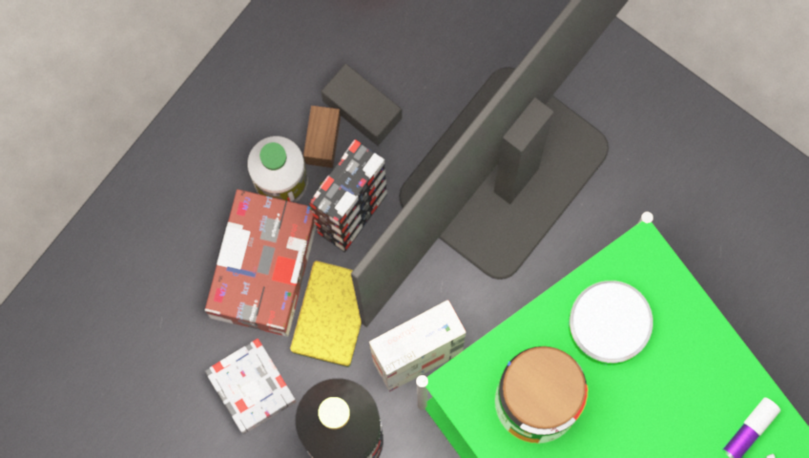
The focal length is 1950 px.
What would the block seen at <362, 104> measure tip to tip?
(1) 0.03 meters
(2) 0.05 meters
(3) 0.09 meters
3
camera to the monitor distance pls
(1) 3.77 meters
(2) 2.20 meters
2
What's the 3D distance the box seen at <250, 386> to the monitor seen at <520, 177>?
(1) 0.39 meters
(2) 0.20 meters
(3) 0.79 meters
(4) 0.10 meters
1
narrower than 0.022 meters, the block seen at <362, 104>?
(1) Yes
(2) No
2
